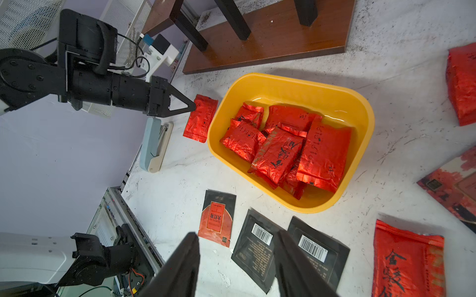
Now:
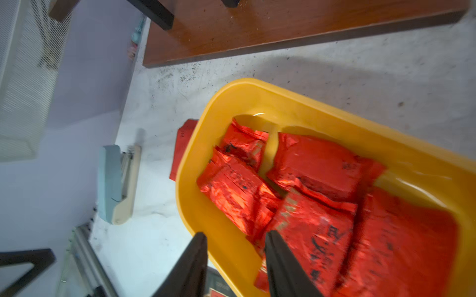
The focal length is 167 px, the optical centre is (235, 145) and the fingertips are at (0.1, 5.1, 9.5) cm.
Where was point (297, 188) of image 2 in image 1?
[277, 126]
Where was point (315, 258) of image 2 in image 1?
[280, 155]
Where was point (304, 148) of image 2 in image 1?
[282, 111]
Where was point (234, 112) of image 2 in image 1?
[244, 99]
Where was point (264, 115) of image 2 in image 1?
[261, 99]
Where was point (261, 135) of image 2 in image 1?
[259, 109]
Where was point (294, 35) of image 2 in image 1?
[275, 55]
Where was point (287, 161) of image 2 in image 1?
[272, 118]
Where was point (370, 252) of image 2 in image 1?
[310, 143]
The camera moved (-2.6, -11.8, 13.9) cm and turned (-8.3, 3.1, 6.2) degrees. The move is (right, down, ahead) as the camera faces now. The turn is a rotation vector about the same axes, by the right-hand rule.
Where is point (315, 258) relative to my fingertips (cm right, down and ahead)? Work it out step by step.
Match in image 1: (280, 155)
Lens distortion: small
Without the rotation = (280, 155) rotated by (8.3, -3.1, -6.2) degrees = (270, 126)
Parallax in y = 126 − 258 = -132 px
Pixels from centre = 126 − 145 = -19 px
Depth = (focal length × move down − pixels from centre × move ahead) ÷ parallax = (167 × (-11.8) − (-19) × 13.9) ÷ (-132) = (-1970.6 − (-264.1)) ÷ (-132) = -1706.5 ÷ (-132) = 12.9 cm
Right of the camera ≈ 6.3 cm
Down from the camera ≈ 8.1 cm
From the fingertips = (right, down, depth) − fingertips = (6.3, 8.1, 12.9) − (0.1, 5.1, 9.5) = (6.2, 3.0, 3.4) cm
Between the fingers? no
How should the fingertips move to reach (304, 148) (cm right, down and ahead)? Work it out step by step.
Match in image 1: (282, 111)
Lens distortion: small
Without the rotation = (282, 111) rotated by (8.3, -3.1, -6.2) degrees = (269, 81)
Parallax in y = 81 − 148 = -67 px
Pixels from centre = 81 − 145 = -64 px
Depth = (focal length × move down − pixels from centre × move ahead) ÷ parallax = (167 × (-11.8) − (-64) × 13.9) ÷ (-67) = (-1970.6 − (-889.6)) ÷ (-67) = -1081 ÷ (-67) = 16.1 cm
Right of the camera = (x − centre x) × depth ÷ focal length = (304 − 235) × 16.1 ÷ 167 = 6.7 cm
Down from the camera = (y − centre y) × depth ÷ focal length = (148 − 145) × 16.1 ÷ 167 = 0.3 cm
From the fingertips = (right, down, depth) − fingertips = (6.7, 0.3, 16.1) − (0.1, 5.1, 9.5) = (6.6, -4.8, 6.6) cm
Between the fingers? no
